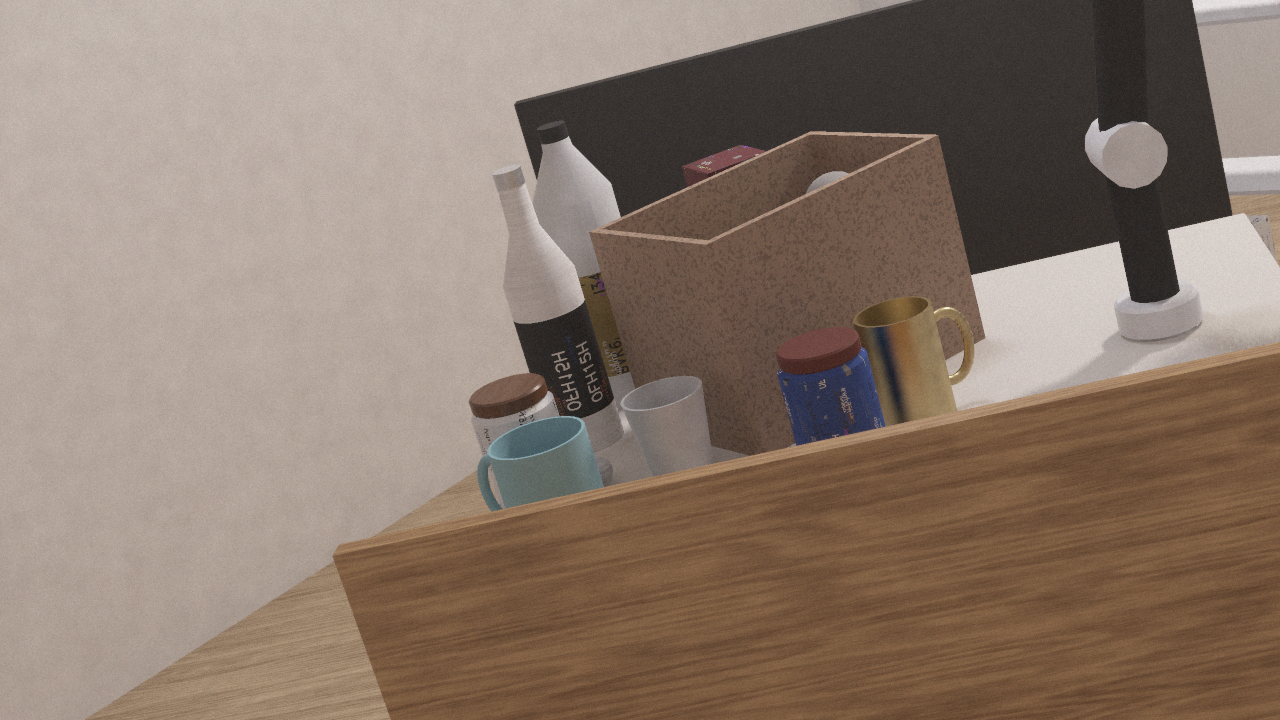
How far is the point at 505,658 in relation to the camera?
1522mm

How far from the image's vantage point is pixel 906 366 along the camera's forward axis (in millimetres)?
1827

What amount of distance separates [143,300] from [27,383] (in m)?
0.316

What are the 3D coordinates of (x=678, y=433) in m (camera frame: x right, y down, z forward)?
(0.036, 0.068, 1.846)

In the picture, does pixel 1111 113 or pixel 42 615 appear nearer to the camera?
pixel 1111 113

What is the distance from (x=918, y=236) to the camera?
6.488 feet

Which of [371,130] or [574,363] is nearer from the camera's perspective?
[574,363]

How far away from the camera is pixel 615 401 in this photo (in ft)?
7.021

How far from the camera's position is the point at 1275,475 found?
140.6 centimetres

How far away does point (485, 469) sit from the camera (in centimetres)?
184.8

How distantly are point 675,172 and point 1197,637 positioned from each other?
1145mm

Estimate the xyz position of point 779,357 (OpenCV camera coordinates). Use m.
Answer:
(0.123, -0.002, 1.761)

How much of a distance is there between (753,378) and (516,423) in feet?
0.746

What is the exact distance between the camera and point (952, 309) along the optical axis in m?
1.867

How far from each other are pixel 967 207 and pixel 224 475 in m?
2.364

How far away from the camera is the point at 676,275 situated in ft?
6.220

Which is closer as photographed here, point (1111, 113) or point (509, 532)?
point (509, 532)
